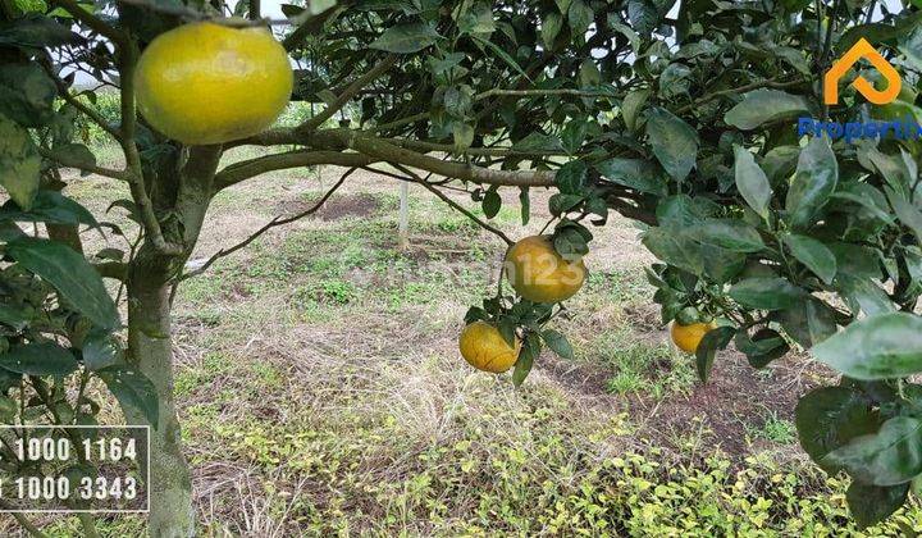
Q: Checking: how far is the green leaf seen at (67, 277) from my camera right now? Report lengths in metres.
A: 0.541
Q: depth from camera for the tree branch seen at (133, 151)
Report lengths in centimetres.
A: 66.9
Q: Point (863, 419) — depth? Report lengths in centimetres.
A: 57.6
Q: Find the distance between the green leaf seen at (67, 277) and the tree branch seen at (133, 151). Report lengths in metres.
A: 0.156
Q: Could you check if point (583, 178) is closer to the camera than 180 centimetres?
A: Yes.
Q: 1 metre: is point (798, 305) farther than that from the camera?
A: No.
